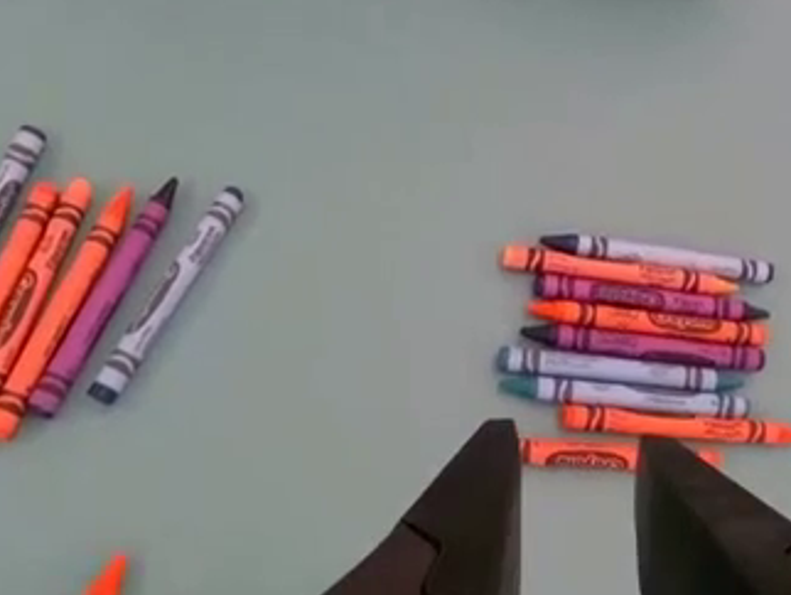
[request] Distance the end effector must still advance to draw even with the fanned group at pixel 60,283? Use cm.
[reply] About 15.6cm along the axis.
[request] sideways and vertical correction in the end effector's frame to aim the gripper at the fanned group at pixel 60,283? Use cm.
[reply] You'd move 16.1cm left and 2.1cm down.
